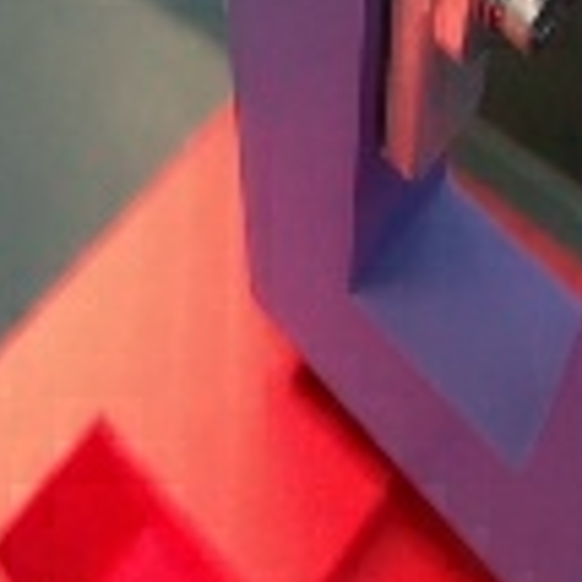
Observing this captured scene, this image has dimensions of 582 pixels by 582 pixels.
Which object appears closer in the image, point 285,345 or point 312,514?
point 312,514

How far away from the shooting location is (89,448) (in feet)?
0.681

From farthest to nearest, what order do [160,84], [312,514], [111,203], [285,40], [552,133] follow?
[160,84] > [111,203] > [552,133] > [312,514] > [285,40]

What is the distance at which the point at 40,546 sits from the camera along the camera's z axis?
0.208 m

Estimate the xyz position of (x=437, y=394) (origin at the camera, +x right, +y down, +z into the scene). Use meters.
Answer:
(0.029, 0.015, 0.166)

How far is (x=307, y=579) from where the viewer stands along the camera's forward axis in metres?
0.183

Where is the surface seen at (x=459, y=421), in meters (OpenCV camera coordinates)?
(0.032, 0.019, 0.164)

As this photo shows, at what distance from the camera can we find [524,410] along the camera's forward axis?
0.162 m

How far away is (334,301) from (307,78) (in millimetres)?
45

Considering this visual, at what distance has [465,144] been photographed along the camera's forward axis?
0.982 ft

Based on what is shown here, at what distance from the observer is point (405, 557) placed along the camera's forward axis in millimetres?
191

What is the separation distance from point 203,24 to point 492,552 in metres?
0.226

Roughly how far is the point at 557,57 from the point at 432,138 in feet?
0.494

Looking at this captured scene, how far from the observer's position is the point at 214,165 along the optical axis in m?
0.240

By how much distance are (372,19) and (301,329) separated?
0.261ft

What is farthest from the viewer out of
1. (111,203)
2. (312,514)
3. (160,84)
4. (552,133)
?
(160,84)

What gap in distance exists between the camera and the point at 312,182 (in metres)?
0.158

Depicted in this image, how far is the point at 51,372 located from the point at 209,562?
0.179 feet

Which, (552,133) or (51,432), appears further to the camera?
(552,133)

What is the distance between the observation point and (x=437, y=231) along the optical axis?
0.585ft

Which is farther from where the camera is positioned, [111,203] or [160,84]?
[160,84]

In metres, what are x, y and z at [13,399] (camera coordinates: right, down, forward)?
(-0.068, 0.020, 0.211)
